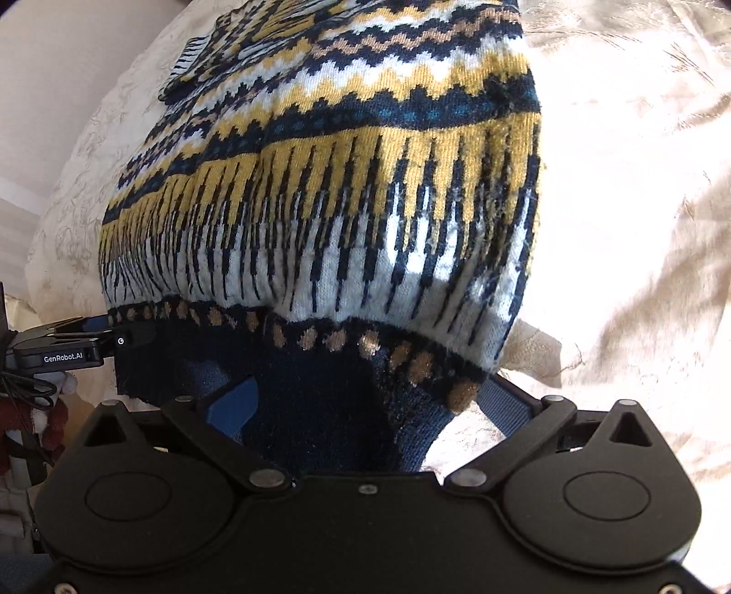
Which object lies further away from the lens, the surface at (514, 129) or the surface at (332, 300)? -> The surface at (332, 300)
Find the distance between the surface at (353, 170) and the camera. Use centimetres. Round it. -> About 13 centimeters
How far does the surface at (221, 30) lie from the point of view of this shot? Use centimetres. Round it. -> About 30 centimeters
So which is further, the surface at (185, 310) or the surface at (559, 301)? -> The surface at (185, 310)
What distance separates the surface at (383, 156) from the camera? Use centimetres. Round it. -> About 12 centimeters
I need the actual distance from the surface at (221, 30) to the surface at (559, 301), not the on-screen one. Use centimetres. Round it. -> About 47 centimeters
